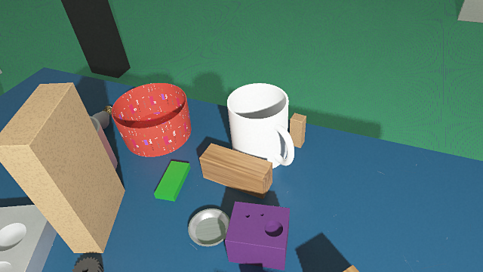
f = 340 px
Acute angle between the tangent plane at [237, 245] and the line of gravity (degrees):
1
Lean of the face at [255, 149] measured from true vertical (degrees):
0
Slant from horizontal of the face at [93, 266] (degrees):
2
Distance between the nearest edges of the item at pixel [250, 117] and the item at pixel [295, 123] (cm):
0.6
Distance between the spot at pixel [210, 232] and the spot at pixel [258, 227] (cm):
8.3
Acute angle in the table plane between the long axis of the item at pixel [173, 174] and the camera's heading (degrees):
17
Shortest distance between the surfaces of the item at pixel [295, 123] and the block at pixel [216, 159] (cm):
8.4
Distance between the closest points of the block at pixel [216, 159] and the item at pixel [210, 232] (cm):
4.7
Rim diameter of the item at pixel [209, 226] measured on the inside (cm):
5.2
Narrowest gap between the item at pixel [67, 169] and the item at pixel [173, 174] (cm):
5.0
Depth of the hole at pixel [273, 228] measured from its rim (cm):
1.0
